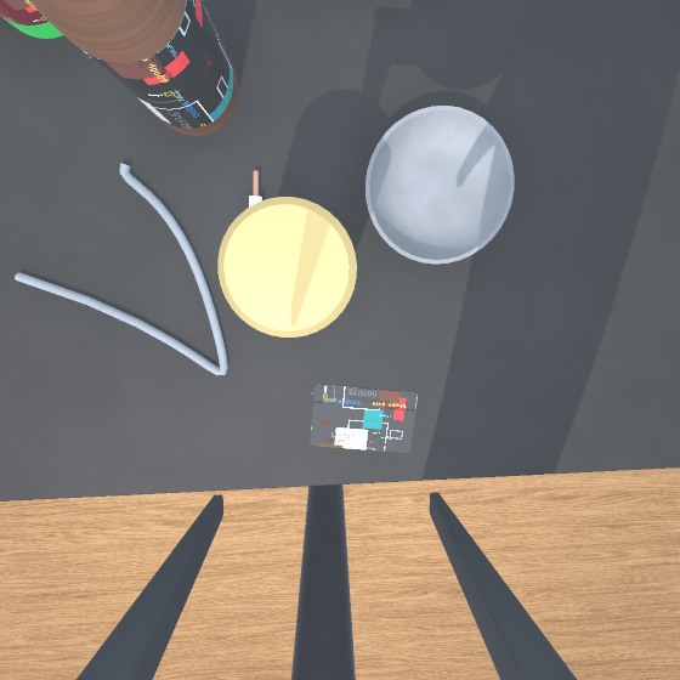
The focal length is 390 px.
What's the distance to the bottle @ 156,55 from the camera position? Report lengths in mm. Around 180 mm.
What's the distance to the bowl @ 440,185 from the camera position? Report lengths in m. It's roughly 0.288 m from the lens.
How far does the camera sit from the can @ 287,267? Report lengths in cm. Somewhere near 18.0 cm.
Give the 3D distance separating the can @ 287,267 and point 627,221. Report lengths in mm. approx 281 mm
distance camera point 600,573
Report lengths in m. Depth: 1.324 m.
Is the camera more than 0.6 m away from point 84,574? Yes
